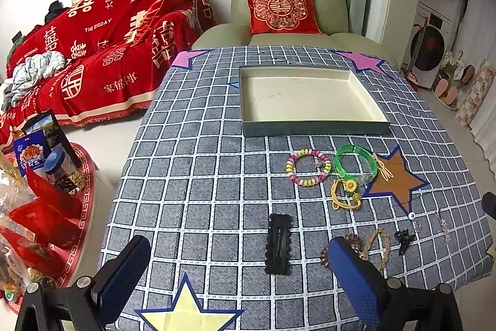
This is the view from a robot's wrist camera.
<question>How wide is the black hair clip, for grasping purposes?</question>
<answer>about 3.0 centimetres</answer>
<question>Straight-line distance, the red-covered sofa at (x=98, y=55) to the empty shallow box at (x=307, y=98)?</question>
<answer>about 142.8 centimetres</answer>
